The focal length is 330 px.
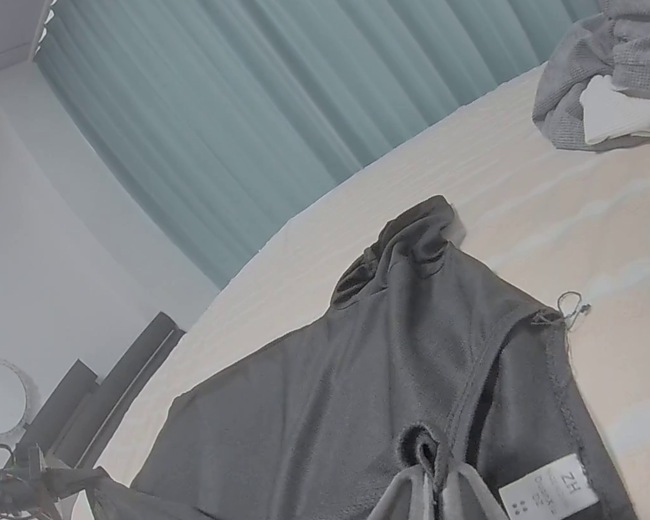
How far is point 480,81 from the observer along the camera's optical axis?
123.8cm

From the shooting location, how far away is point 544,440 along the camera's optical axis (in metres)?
0.095

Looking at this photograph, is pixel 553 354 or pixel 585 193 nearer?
pixel 553 354

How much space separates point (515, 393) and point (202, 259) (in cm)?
272.0

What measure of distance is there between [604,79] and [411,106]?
132.3cm

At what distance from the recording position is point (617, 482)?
2.54 inches

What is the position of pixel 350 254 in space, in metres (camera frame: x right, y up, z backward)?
(0.037, 0.008, -0.483)

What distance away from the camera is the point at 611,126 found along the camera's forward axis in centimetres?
20.5

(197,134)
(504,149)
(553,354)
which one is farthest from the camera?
(197,134)

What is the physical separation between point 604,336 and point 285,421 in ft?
0.761

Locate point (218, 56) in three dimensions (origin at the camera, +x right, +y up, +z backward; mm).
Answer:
(-610, 1059, -1663)

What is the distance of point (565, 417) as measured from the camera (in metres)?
0.096

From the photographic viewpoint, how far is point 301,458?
0.198 m

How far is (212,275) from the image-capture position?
8.926 ft

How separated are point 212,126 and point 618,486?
2183mm

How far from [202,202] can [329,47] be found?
132.2cm

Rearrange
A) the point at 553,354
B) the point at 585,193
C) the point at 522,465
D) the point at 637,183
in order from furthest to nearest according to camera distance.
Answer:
the point at 585,193 → the point at 637,183 → the point at 553,354 → the point at 522,465

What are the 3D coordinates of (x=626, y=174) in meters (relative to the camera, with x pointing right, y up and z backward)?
(0.221, 0.074, -0.180)

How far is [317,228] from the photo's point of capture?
87.5 cm

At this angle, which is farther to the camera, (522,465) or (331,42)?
(331,42)

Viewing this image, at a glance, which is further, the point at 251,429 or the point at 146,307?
the point at 146,307

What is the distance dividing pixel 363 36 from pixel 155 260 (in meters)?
2.050

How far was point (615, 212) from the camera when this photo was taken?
163 mm
